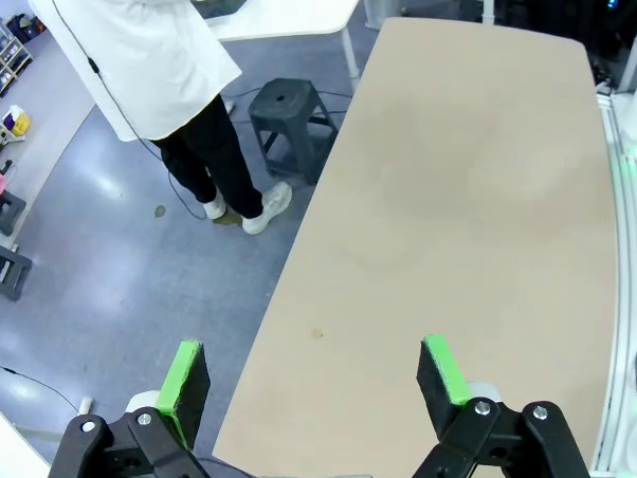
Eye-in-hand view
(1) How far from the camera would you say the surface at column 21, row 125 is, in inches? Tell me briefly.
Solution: The estimated depth of the surface at column 21, row 125 from the camera is 125.9 inches.
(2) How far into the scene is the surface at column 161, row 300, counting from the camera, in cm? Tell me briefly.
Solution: The surface at column 161, row 300 has a depth from the camera of 179.7 centimeters.
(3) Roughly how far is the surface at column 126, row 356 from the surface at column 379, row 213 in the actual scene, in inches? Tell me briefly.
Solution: The surface at column 126, row 356 and the surface at column 379, row 213 are 62.8 inches apart.
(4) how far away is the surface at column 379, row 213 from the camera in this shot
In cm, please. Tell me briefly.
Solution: The surface at column 379, row 213 appears at a camera distance of 70.3 centimeters.
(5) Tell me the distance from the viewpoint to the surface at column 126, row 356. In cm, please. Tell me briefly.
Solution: The surface at column 126, row 356 sits 169.6 centimeters from the camera.
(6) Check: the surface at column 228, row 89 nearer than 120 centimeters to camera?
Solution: no
